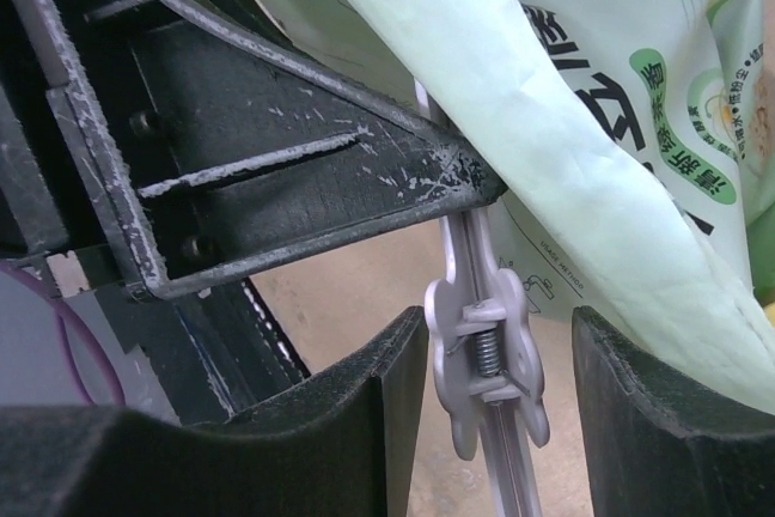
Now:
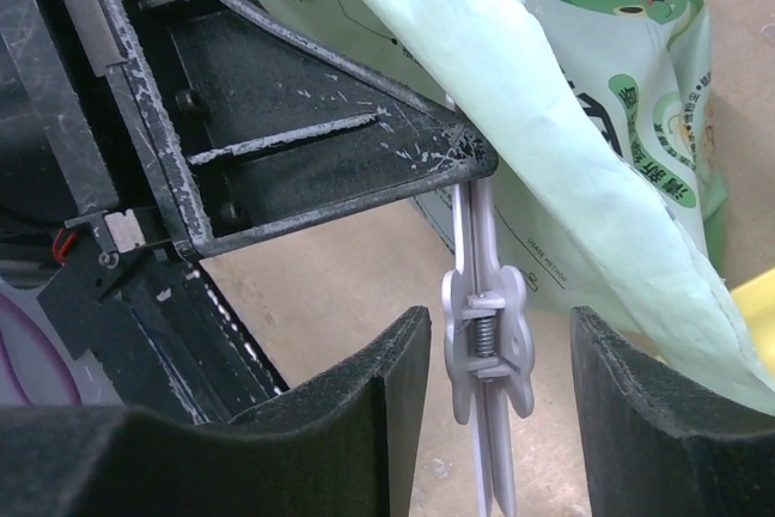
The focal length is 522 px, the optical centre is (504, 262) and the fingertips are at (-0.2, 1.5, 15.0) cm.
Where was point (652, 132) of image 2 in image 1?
[685, 116]
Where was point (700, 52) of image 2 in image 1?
[749, 21]
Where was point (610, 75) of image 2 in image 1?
[632, 51]
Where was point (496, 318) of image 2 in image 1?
[498, 331]
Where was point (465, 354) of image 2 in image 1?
[466, 375]
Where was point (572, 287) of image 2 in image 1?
[588, 296]
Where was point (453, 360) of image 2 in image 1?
[445, 386]
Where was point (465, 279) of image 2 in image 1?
[460, 287]
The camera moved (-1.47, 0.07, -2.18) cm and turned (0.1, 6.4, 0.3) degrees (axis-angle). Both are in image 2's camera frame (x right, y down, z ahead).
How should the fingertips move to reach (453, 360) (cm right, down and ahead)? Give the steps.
Match in image 1: (445, 386)
Lens distortion: small
Corrected for the turn = (445, 386) rotated by (-0.1, -6.4, -0.3) degrees = (386, 390)
Parallax in x = 386 - 453 = -67 px
Pixels from centre = 386 - 504 = -118 px
Depth = (focal length * move right - pixels from centre * move ahead) / parallax = (522 * (-1.47) - (-118) * (-2.18)) / (-67) = (-767.34 - 257.24) / (-67) = -1024.58 / (-67) = 15.3 cm
Right of the camera = (x - centre x) * depth / focal length = (453 - 504) * 15.3 / 522 = -1.5 cm
Down from the camera = (y - centre y) * depth / focal length = (360 - 262) * 15.3 / 522 = 2.9 cm
From the fingertips = (right, down, depth) - fingertips = (-1.5, 2.9, 15.3) - (-0.2, 1.5, 15.0) = (-1.3, 1.4, 0.3) cm
If I closed now, would that point be between the fingertips? maybe
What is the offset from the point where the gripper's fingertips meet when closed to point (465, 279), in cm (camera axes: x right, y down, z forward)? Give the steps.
Match in image 1: (460, 287)
Lens distortion: small
Corrected for the turn = (460, 287) rotated by (-0.1, -6.4, -0.3) degrees = (401, 289)
Parallax in x = 401 - 465 = -64 px
Pixels from centre = 401 - 504 = -103 px
Depth = (focal length * move right - pixels from centre * move ahead) / parallax = (522 * (-1.47) - (-103) * (-2.18)) / (-64) = (-767.34 - 224.54) / (-64) = -991.88 / (-64) = 15.5 cm
Right of the camera = (x - centre x) * depth / focal length = (465 - 504) * 15.5 / 522 = -1.2 cm
Down from the camera = (y - centre y) * depth / focal length = (279 - 262) * 15.5 / 522 = 0.5 cm
From the fingertips = (right, down, depth) - fingertips = (-1.2, 0.5, 15.5) - (-0.2, 1.5, 15.0) = (-1.0, -1.0, 0.5) cm
If I closed now, would that point be between the fingertips? maybe
